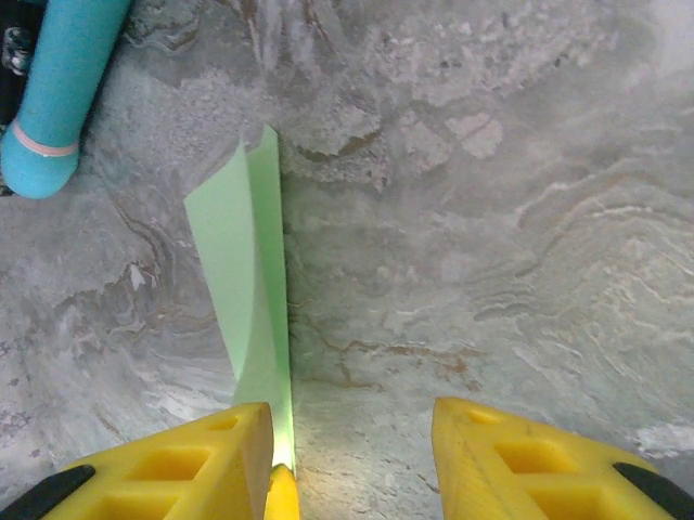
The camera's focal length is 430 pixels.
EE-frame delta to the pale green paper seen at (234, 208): Left 5 centimeters / up 1 centimeter / forward 12 centimeters
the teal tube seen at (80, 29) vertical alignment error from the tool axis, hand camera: Up 9 centimeters
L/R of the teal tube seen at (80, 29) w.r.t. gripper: Left
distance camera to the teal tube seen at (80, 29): 22 centimeters
